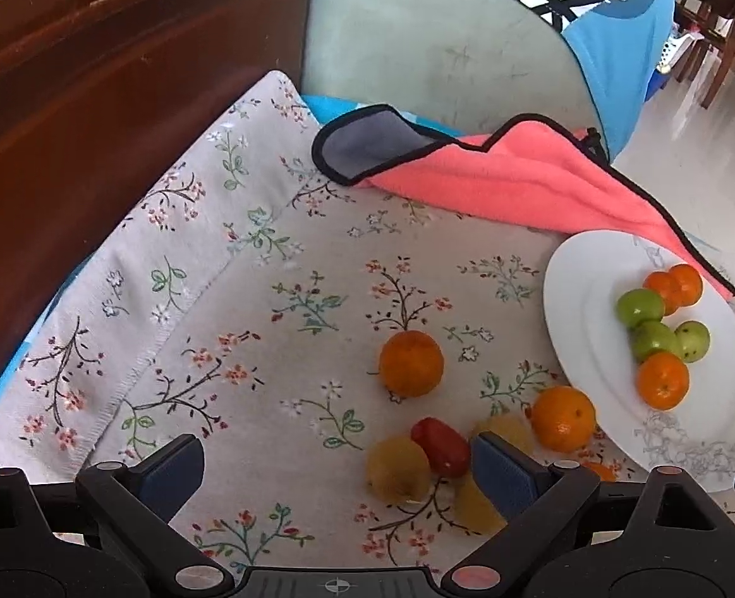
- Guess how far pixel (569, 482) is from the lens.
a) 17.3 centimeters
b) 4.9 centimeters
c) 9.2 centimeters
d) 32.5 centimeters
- c)
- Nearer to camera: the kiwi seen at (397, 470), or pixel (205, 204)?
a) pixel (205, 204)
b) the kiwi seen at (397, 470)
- b)
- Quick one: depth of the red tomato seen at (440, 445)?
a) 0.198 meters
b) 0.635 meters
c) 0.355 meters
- a)
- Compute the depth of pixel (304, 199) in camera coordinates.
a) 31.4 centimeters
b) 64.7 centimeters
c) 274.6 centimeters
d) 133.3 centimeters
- a)
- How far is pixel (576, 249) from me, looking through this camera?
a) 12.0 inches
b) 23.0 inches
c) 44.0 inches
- a)
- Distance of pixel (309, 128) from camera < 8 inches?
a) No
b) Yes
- a)
